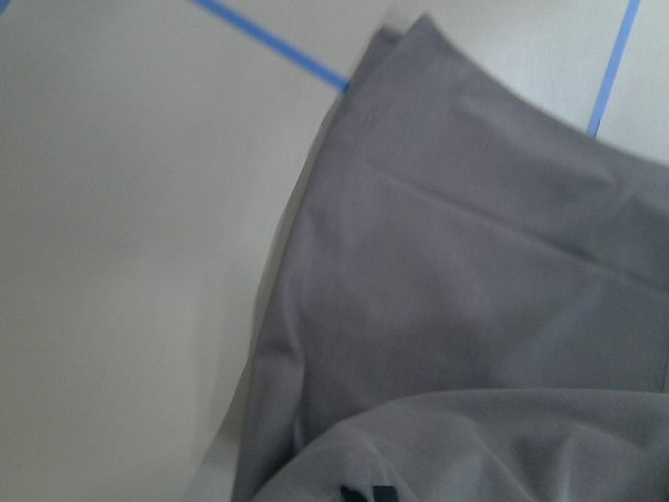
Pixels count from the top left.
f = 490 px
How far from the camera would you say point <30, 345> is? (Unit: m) 0.270
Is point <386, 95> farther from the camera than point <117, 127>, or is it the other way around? point <386, 95>
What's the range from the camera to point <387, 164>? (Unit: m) 0.341
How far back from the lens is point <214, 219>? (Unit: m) 0.306
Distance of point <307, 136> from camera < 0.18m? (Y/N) N
